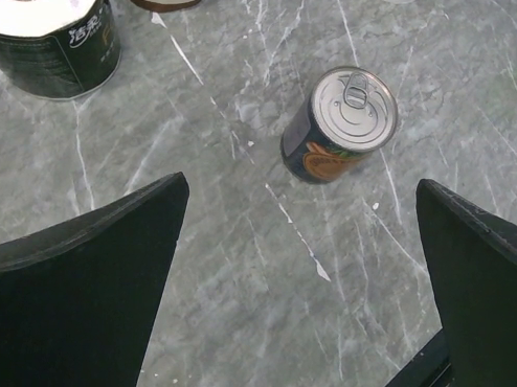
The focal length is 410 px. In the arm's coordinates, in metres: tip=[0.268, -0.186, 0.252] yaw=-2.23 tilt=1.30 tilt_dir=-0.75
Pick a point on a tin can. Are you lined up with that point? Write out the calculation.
Tin can: at (338, 126)
Going straight down, the gripper lands at: (224, 261)
Error right in the image: about 0.066 m
Error up in the image: about 0.093 m
Image right, in the arm's axes = (cos(yaw), sin(yaw)) = (cos(-2.23), sin(-2.23)) = (-0.612, -0.790)
Image up, in the arm's axes = (-sin(yaw), cos(yaw)) = (0.790, -0.612)
Move = error right * image right + error up * image up = 0.066 * (-0.612, -0.790) + 0.093 * (0.790, -0.612) = (0.033, -0.109) m
New position = tip + move = (0.268, -0.186) + (0.033, -0.109) = (0.301, -0.295) m
Distance to move = sqrt(0.033^2 + (-0.109)^2) = 0.114 m
Lined up (within 0.02 m)? 0.114 >= 0.02, so no
